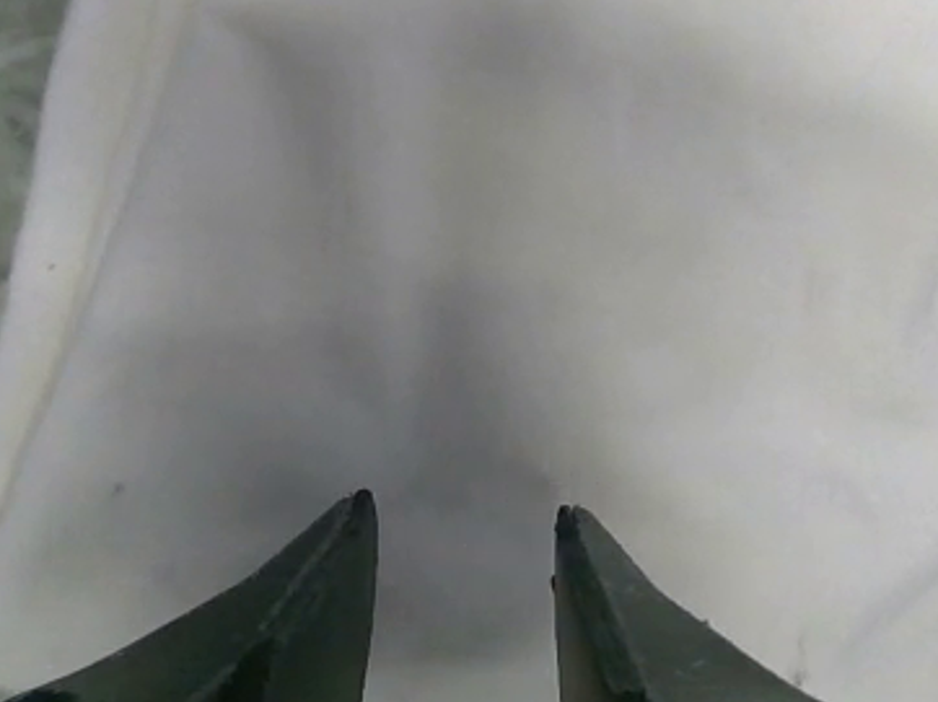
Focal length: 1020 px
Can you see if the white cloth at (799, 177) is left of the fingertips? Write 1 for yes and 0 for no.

0

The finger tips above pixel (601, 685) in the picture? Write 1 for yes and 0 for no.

1

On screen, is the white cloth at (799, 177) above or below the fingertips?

above

